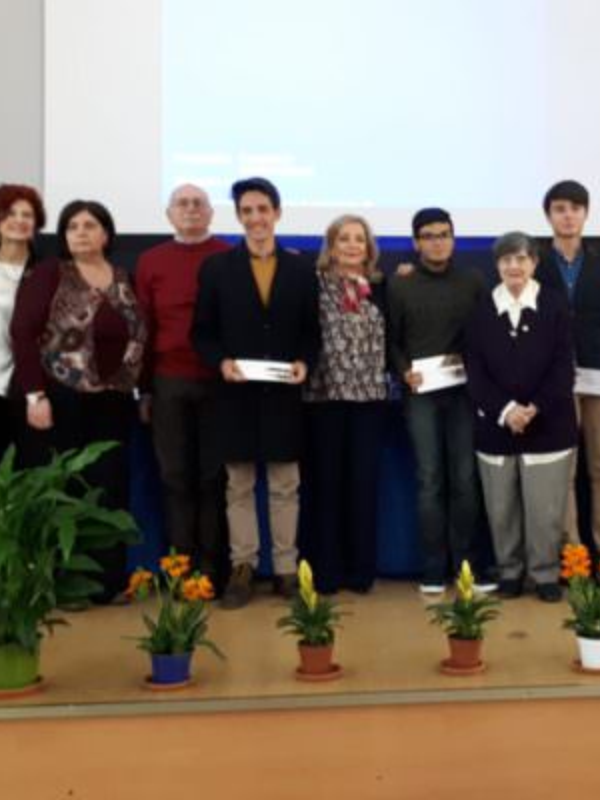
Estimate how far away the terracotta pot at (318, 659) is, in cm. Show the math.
Edges: (297, 665), (335, 665)
Real size ≈ 9.4 cm
Apparent size = 335 - 297 = 38 px
Focal length ≈ 1150 px
Depth = focal length * real size / apparent size = 1150 * 9.4 / 38 = 284.5 cm
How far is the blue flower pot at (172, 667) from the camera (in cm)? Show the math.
Edges: (150, 669), (191, 669)
Real size ≈ 9.8 cm
Apparent size = 191 - 150 = 41 px
Depth = focal length * real size / apparent size = 1150 * 9.8 / 41 = 274.9 cm
